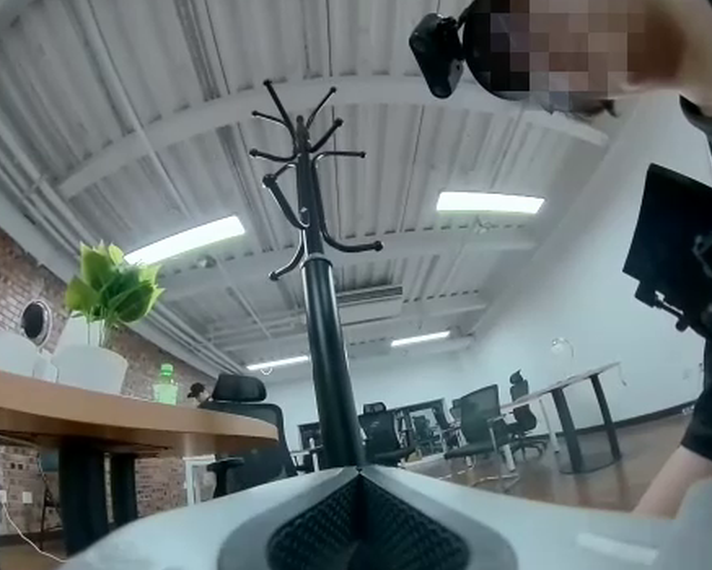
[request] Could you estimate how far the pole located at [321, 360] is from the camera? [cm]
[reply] 30.9
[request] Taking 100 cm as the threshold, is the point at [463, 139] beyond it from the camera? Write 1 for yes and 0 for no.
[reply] 1
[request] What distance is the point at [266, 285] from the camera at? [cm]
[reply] 341.3
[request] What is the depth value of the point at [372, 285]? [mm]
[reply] 3978
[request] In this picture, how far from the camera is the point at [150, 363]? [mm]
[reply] 2666
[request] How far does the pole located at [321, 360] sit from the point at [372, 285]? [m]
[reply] 3.683
